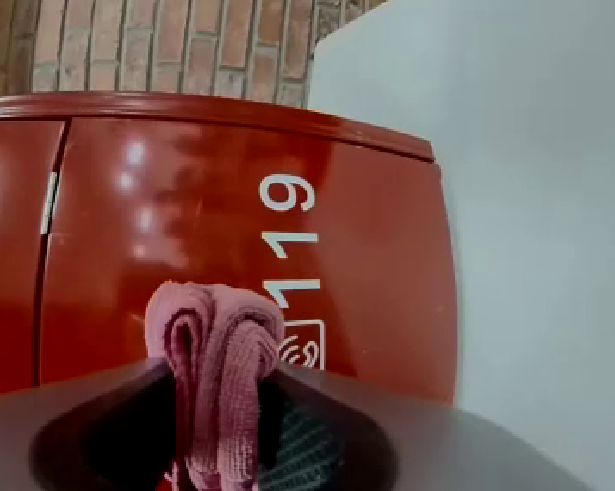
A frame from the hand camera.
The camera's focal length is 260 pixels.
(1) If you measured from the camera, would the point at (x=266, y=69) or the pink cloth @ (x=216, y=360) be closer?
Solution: the pink cloth @ (x=216, y=360)
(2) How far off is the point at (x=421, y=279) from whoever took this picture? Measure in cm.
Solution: 19.9 cm
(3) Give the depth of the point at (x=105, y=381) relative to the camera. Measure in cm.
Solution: 5.5 cm
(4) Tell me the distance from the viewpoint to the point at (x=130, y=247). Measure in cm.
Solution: 11.3 cm
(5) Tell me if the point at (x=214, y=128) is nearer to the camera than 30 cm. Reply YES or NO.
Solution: YES
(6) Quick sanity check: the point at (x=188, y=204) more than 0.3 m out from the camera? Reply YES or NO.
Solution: NO
